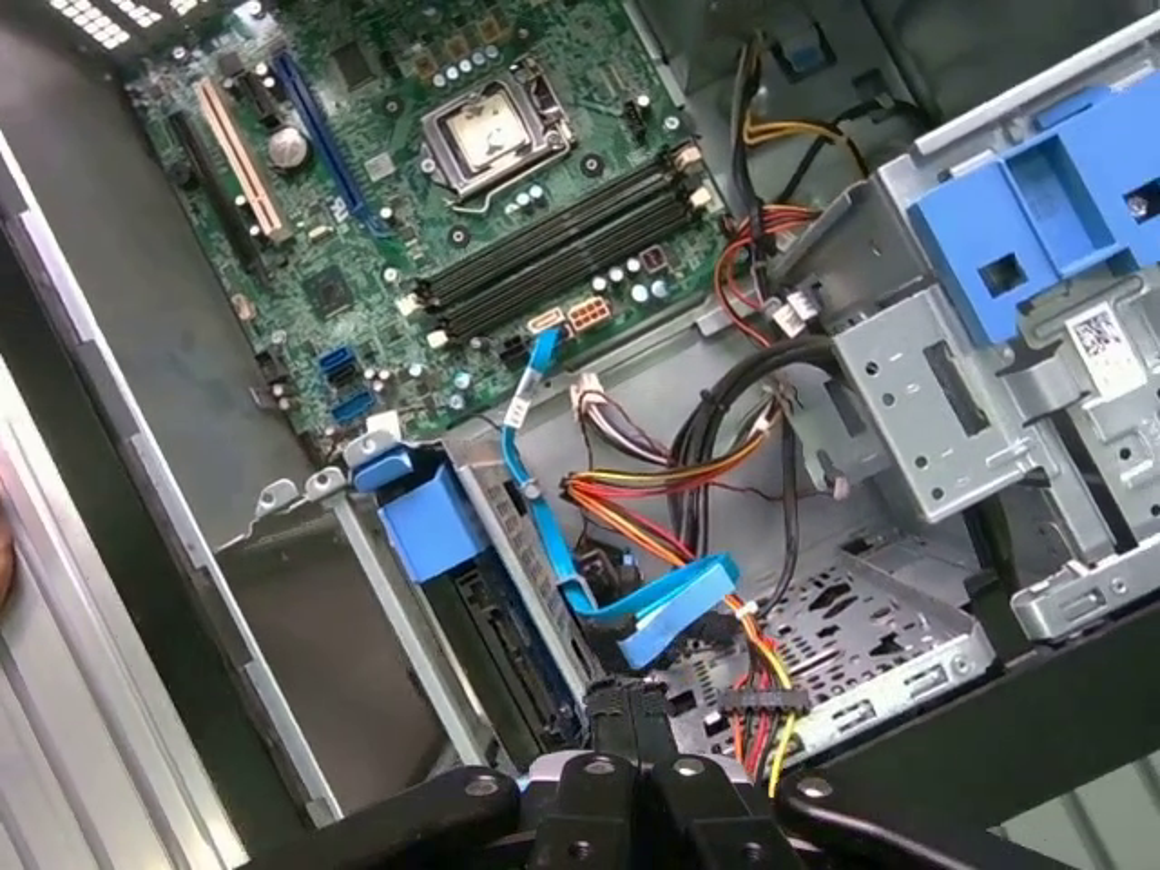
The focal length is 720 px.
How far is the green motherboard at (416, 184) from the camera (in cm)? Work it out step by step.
Actual size ≈ 24.4 cm
Endpoints: (217, 274), (657, 77)
Size in the image = √((657 − 217)² + (274 − 77)²) = 482 px
Distance = focal length × actual size ÷ size in the image = 720 × 24.4 ÷ 482 = 36.4 cm
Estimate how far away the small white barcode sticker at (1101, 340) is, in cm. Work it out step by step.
Actual size ≈ 2.6 cm
Endpoints: (1086, 310), (1127, 391)
Size in the image = √((1127 − 1086)² + (391 − 310)²) = 91 px
Distance = focal length × actual size ÷ size in the image = 720 × 2.6 ÷ 91 = 20.6 cm
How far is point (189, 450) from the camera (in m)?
0.245
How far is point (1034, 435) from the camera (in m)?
0.204
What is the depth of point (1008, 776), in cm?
19.3
